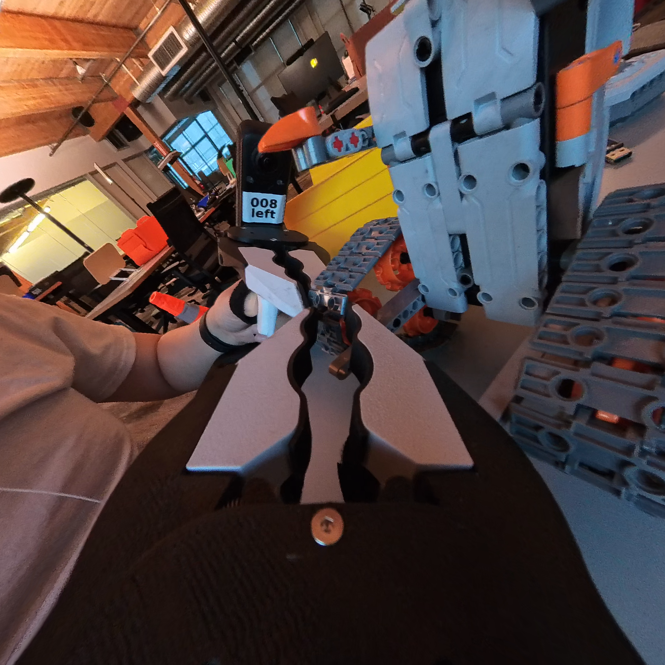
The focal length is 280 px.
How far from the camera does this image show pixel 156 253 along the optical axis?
2.724 metres

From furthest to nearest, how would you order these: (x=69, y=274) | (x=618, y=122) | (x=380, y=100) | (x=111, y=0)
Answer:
1. (x=111, y=0)
2. (x=69, y=274)
3. (x=618, y=122)
4. (x=380, y=100)

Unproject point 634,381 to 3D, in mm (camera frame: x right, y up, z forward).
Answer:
(65, -11, 60)

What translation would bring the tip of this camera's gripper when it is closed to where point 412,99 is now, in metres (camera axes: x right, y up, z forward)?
(0.028, 0.063, -0.062)

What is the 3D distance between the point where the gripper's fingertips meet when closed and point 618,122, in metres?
0.340

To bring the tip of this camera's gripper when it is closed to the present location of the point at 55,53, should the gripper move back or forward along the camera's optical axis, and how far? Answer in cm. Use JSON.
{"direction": "forward", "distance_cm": 329.1}

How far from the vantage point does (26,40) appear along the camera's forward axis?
3.192 m

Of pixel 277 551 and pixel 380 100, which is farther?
pixel 380 100

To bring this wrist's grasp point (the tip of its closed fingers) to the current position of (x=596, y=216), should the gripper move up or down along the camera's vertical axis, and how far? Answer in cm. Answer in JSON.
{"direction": "up", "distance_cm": 2.2}

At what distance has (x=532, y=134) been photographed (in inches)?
2.95

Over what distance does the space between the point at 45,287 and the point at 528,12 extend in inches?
165.14

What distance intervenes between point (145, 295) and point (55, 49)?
12.093ft

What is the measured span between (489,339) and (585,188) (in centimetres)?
11.3

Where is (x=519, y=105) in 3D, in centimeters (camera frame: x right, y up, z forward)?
(4.9, 6.0, 7.4)

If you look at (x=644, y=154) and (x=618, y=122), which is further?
(x=618, y=122)

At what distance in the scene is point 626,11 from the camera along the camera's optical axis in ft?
0.238

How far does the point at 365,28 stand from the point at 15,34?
4129mm

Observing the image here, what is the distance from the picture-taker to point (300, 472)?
0.194 meters

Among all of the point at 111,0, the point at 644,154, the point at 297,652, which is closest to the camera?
the point at 297,652

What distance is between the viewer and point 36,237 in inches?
173.41

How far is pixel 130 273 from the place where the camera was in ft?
8.261

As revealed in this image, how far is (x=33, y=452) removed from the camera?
24.1 centimetres

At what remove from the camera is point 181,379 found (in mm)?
417

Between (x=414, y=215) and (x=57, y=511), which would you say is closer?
(x=414, y=215)

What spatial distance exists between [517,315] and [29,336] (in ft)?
1.447

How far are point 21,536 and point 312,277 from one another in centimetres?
28.8

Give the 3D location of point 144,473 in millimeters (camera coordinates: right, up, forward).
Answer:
(-42, -32, 63)
